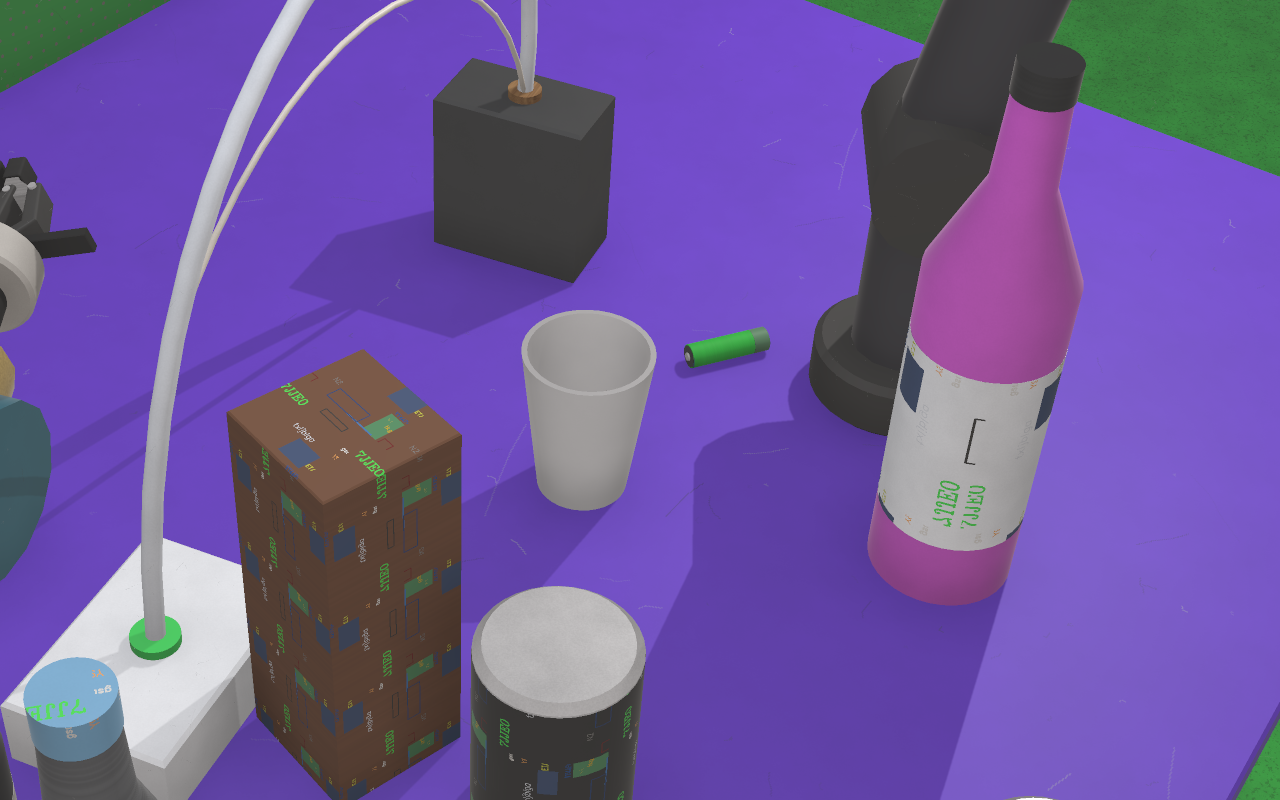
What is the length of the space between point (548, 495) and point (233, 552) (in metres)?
0.17

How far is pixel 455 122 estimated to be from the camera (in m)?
1.16

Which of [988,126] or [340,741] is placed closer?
[340,741]

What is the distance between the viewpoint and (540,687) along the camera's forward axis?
81.1 cm

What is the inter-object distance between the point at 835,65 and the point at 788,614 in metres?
0.55

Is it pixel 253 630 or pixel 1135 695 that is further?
pixel 1135 695

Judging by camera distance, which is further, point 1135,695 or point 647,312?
point 647,312

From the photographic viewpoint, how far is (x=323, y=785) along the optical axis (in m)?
0.90

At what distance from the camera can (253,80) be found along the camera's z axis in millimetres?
822

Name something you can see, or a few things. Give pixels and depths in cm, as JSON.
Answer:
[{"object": "can", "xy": [555, 698], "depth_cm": 80.7}, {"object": "battery", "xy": [726, 347], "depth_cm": 114.3}]

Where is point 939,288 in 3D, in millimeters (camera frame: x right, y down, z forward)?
(138, -51, 905)

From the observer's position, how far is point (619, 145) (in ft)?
4.33

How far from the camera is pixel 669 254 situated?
4.033ft

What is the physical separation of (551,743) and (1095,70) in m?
2.04

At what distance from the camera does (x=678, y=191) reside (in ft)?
4.21

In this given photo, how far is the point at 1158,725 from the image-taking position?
0.96 m

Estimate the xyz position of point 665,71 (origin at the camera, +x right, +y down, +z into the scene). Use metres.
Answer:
(0.018, -0.233, 1.395)

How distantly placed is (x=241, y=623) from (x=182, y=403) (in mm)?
214
